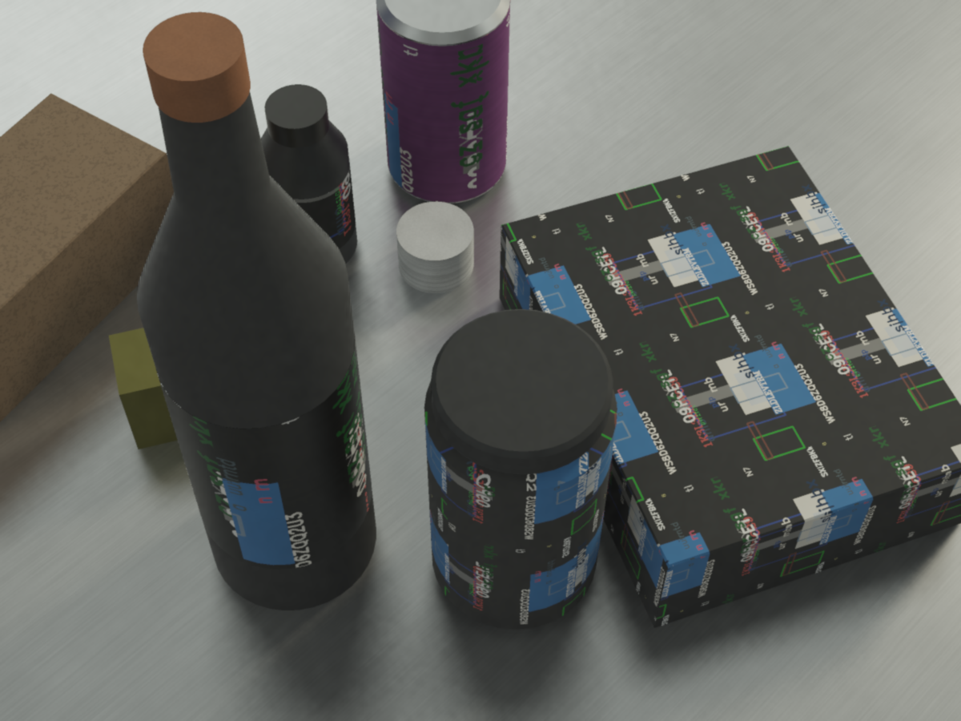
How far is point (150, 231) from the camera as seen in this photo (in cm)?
75.6

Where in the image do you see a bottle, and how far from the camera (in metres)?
(311,161), 0.713 metres

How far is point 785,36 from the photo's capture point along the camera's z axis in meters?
0.882

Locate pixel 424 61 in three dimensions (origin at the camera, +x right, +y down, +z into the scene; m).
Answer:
(-0.027, -0.145, 0.716)

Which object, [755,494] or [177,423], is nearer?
[177,423]

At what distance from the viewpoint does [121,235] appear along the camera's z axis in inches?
28.96

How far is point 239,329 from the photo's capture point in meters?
0.502

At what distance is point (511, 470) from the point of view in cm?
54.7

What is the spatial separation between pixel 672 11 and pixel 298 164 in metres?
0.298

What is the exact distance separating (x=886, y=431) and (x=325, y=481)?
24.8 centimetres

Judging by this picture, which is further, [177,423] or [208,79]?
[177,423]

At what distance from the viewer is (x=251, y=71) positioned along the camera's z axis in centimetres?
86.3

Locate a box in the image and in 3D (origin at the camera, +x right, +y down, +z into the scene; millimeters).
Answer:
(743, 381), at (118, 10, 663)

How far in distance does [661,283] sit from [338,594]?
0.209 metres

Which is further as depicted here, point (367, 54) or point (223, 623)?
point (367, 54)

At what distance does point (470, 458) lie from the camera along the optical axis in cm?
55.2

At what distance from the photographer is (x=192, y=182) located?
0.467 m

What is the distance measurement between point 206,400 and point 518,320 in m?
0.126

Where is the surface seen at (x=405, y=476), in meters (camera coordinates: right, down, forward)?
(-0.036, 0.055, 0.703)
